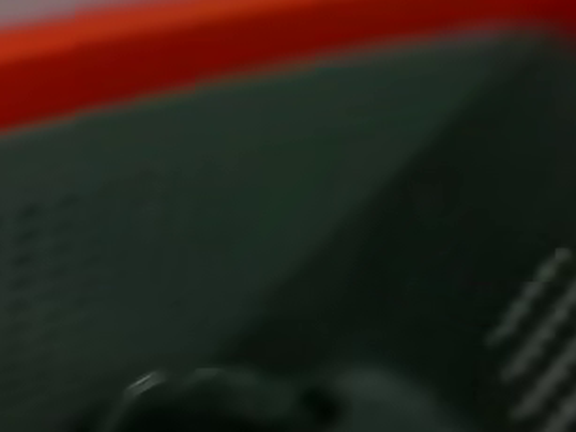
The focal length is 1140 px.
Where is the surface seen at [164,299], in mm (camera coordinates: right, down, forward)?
(-34, 23, 316)

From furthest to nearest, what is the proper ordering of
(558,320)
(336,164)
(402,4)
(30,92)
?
(558,320)
(336,164)
(402,4)
(30,92)

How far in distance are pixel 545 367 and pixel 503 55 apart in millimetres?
111

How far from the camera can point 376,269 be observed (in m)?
0.362

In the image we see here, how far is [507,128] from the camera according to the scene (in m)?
0.313

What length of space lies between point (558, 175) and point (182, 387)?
0.130 metres

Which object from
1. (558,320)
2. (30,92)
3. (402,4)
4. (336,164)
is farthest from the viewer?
(558,320)

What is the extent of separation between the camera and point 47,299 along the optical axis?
28.5 cm

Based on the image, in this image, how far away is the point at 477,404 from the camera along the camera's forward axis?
392 millimetres

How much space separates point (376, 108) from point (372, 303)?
4.08 inches

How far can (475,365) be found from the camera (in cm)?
38.4

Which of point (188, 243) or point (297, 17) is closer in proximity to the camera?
point (297, 17)

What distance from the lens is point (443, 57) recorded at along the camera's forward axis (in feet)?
0.950

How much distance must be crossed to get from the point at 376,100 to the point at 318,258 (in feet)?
0.227

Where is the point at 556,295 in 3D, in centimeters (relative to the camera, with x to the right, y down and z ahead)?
(7.8, 2.3, 34.5)

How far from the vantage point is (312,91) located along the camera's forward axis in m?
0.273

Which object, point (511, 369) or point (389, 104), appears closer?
point (389, 104)

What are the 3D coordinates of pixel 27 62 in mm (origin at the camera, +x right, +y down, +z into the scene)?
(-51, -30, 220)

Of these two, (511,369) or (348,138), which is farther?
(511,369)

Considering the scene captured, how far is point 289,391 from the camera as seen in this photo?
0.381 m

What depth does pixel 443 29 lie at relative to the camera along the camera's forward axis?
0.927ft

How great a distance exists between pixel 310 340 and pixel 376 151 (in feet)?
0.322

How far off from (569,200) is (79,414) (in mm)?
155
